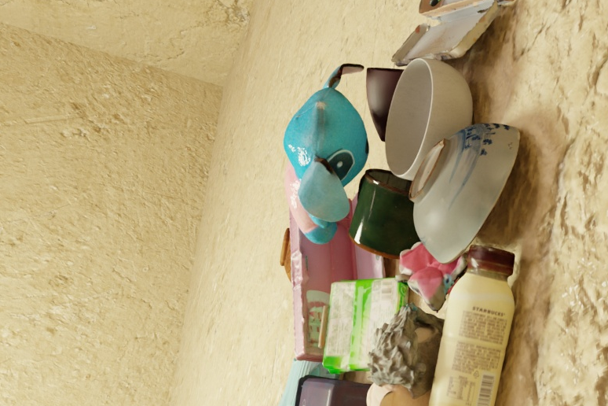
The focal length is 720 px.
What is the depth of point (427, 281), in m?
0.703
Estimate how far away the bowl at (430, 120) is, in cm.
78.6
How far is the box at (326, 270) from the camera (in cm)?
91.1
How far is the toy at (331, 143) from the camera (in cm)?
85.9
